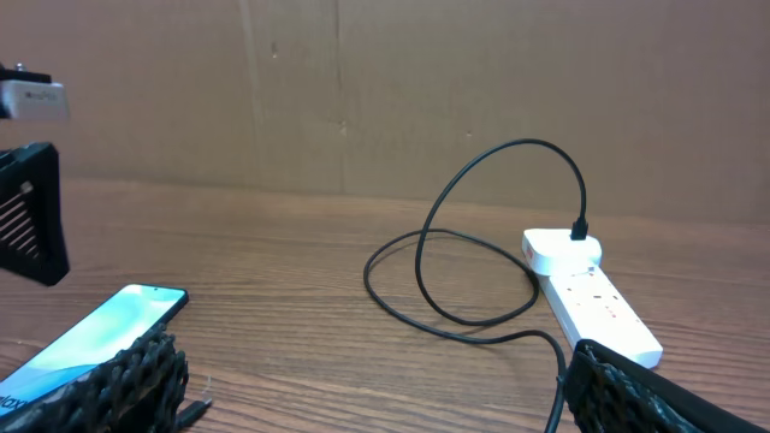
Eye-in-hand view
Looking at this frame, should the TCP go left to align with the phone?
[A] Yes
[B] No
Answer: A
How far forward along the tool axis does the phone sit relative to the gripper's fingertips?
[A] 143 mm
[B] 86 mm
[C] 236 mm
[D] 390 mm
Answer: C
